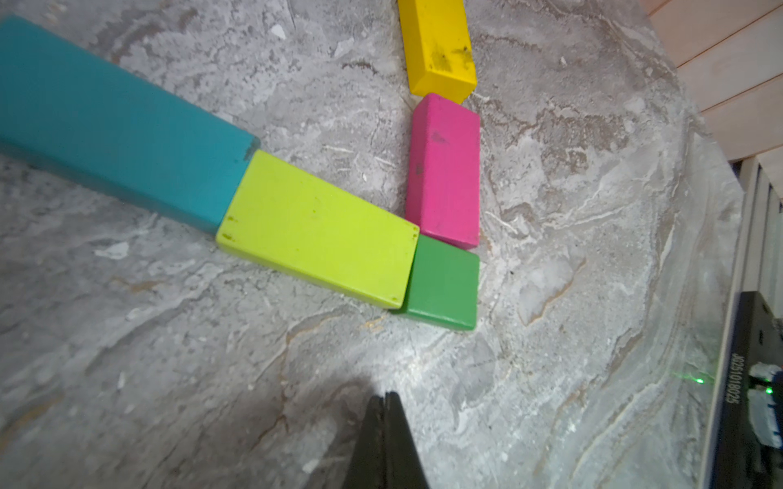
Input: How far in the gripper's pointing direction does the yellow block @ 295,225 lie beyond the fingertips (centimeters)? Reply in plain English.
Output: Approx. 1.5 centimeters.
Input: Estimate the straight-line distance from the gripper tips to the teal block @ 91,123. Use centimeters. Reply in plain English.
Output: Close to 11.1 centimeters.
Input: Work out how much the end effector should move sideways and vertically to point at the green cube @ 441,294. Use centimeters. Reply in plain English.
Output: Move 2.1 centimeters to the right and 2.9 centimeters up to align with the green cube @ 441,294.
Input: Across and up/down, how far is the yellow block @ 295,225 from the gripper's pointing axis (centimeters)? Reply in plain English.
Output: To center the yellow block @ 295,225 on the tool axis, the gripper moves 2.7 centimeters to the left and 5.7 centimeters up.
